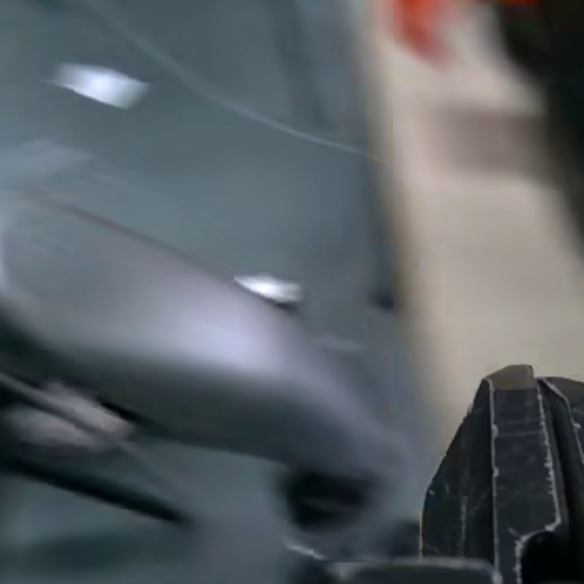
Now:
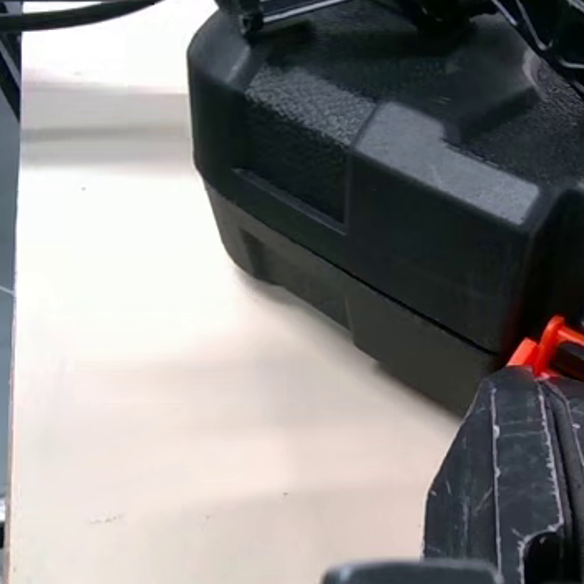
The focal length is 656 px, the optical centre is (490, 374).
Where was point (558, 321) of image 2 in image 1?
moved
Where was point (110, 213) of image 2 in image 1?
out of view
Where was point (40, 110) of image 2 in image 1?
out of view
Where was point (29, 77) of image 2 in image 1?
out of view
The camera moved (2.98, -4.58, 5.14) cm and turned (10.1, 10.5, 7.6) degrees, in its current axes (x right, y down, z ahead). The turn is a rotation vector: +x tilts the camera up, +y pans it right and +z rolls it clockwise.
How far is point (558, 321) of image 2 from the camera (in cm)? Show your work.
In image 1: it moved, so can't triangulate
Estimated depth: about 11.8 cm
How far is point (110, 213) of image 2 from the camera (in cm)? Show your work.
In image 1: out of view, so can't triangulate
Estimated depth: about 18.7 cm
